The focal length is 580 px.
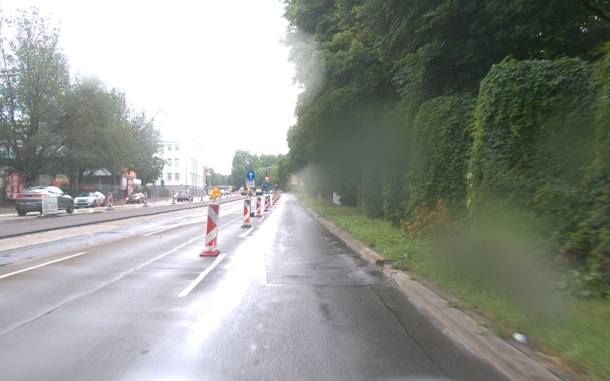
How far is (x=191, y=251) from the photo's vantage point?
49.3ft

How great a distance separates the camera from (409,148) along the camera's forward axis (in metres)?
22.4

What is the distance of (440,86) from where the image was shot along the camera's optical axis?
1962 cm

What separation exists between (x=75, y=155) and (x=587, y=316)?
5931 cm

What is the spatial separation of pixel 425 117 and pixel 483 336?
43.4ft

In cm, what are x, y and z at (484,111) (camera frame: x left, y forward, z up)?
(-432, 1393, 182)

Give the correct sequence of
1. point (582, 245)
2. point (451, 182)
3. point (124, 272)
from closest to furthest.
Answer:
point (582, 245)
point (124, 272)
point (451, 182)

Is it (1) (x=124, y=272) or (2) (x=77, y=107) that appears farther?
(2) (x=77, y=107)

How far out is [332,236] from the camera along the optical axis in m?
20.7

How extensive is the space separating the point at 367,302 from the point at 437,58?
12.8 metres

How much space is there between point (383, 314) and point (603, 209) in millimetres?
3751

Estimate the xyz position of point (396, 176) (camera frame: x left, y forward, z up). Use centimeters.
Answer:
(-363, 2286, 52)

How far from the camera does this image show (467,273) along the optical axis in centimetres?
1030

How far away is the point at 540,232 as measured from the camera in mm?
10796

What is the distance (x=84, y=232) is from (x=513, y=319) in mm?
18951

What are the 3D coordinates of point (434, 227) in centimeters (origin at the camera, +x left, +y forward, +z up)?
(-359, 1606, -98)

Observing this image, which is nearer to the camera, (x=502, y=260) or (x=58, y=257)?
(x=502, y=260)

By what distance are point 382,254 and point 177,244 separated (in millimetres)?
6860

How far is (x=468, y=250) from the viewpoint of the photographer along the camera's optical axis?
1320cm

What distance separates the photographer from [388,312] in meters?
7.63

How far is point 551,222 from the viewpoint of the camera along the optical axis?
9126 millimetres

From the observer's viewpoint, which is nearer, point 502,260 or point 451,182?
point 502,260

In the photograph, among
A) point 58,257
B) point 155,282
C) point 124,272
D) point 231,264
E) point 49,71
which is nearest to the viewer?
point 155,282
